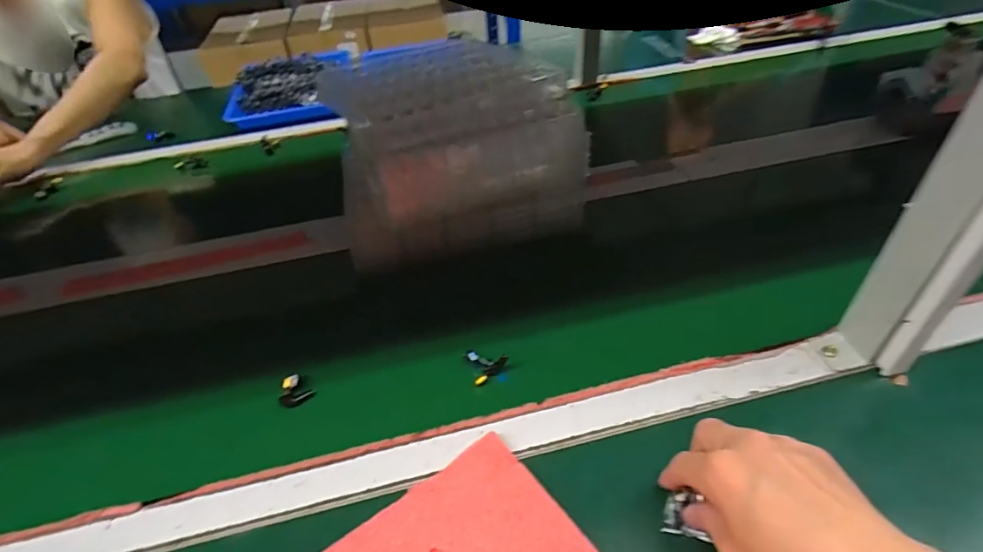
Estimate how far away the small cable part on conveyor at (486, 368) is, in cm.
48.6
